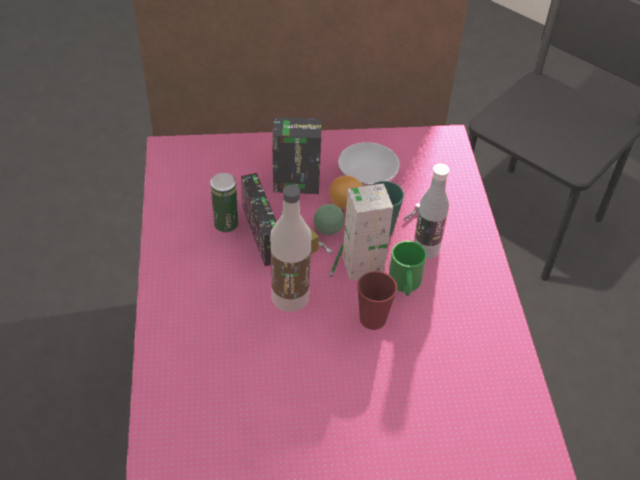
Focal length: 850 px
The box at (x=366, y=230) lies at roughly 1.64 m from the camera.
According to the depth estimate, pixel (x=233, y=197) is 1.76 m from the camera.
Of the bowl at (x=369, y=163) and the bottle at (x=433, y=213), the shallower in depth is the bottle.
